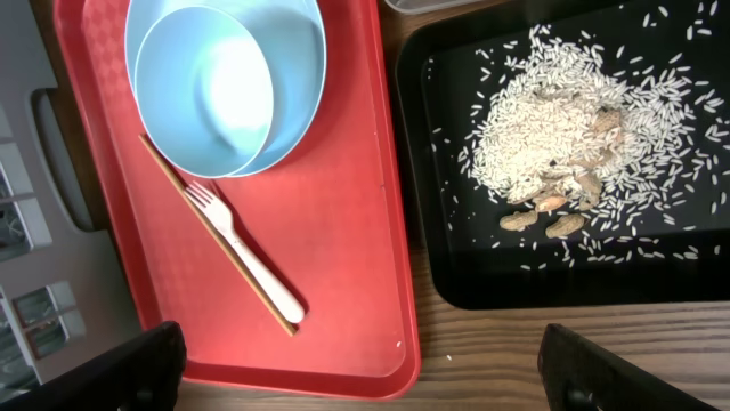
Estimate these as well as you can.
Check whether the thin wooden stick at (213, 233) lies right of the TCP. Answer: nope
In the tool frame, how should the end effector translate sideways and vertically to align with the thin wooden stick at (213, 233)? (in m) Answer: Go 0.140m left and 0.097m down.
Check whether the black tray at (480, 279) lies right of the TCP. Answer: yep
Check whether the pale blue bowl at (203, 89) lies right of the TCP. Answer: nope
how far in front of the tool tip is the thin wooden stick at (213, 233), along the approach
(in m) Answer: 0.230m from the fingertips.
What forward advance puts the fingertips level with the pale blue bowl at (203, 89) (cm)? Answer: Roughly 25.6cm ahead of the tips.
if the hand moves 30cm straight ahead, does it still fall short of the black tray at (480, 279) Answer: nope
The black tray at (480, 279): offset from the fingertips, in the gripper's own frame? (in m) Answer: It's 0.090m right, 0.098m down and 0.163m forward.
